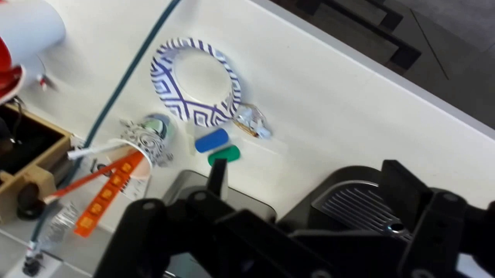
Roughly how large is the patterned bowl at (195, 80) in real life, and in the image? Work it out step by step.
Real size ≈ 14.4 cm
Edge pixels: (169, 40), (221, 123)
Size in the image = √((221 − 169)² + (123 − 40)²) = 98 px
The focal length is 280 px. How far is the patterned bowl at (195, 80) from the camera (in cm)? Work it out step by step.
Depth = focal length × real size ÷ size in the image = 280 × 14.4 ÷ 98 = 41.1 cm
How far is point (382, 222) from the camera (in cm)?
49.3
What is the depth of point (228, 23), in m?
0.38
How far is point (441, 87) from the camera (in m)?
1.17
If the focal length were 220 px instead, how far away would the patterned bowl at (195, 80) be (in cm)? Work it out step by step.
Depth = focal length × real size ÷ size in the image = 220 × 14.4 ÷ 98 = 32.3 cm
